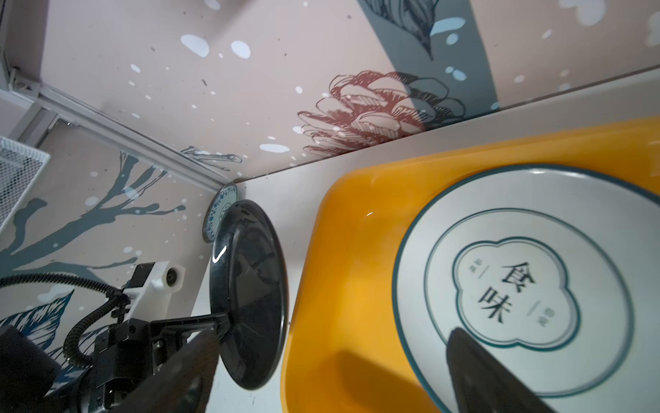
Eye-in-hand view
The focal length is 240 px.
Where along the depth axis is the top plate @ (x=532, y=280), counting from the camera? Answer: 17.8 cm
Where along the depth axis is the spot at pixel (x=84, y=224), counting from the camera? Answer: 49.2 cm
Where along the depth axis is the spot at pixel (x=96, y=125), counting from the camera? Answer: 49.0 cm
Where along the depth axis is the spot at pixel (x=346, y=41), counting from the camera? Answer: 26.3 cm
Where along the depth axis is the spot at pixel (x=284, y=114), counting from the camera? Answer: 39.0 cm
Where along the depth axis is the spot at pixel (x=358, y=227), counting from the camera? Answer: 32.1 cm
